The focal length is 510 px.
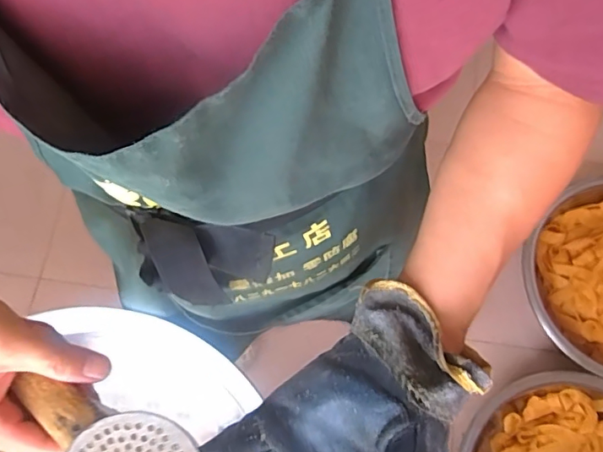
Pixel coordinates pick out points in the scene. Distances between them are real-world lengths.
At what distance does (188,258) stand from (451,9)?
215mm

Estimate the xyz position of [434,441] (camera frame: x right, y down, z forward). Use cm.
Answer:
(7.8, 12.7, 28.8)

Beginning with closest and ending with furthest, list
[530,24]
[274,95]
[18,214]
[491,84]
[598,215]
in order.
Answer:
1. [274,95]
2. [530,24]
3. [491,84]
4. [18,214]
5. [598,215]

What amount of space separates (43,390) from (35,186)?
357 millimetres

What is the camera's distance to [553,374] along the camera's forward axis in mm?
1224

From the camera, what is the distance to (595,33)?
0.887 feet

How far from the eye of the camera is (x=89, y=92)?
24.2cm

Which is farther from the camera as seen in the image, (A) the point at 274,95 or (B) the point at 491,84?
(B) the point at 491,84

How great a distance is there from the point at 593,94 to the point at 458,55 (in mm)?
92

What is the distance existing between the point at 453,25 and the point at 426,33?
13 mm

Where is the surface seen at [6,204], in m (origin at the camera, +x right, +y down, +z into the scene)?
(-0.325, -0.021, 0.573)

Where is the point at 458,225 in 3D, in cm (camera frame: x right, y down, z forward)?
(10.8, 0.1, 35.2)

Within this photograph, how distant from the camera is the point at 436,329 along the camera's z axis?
0.33 metres

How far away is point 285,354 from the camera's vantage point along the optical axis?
759mm

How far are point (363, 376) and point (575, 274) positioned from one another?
1.17 meters

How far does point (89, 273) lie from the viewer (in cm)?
60.5

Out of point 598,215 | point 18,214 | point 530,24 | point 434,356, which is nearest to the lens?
point 530,24

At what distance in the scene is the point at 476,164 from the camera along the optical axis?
0.35 m

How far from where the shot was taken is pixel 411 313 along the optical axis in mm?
341

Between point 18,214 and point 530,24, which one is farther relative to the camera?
point 18,214

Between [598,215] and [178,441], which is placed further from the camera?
[598,215]

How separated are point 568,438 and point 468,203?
108.7 cm

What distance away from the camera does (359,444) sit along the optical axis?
31.5 cm
